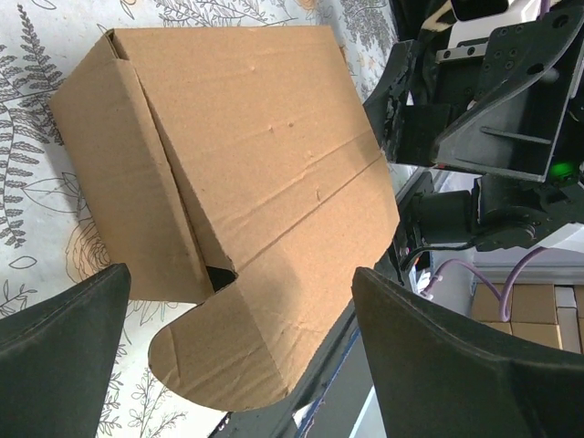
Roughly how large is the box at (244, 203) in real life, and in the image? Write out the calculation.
Actual span ≈ 13.7 cm
Opposite edges: (177, 28), (306, 365)
Apparent span = √((306 - 177)² + (365 - 28)²) = 361 px
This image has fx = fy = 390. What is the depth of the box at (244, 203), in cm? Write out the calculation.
Depth = focal length · actual span / apparent span = 390 · 13.7 / 361 = 14.8 cm
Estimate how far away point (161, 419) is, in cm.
18.7
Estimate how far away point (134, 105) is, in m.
0.129
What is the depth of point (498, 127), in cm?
23.4
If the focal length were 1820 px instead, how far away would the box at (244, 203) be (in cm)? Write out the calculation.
Depth = focal length · actual span / apparent span = 1820 · 13.7 / 361 = 69.1 cm
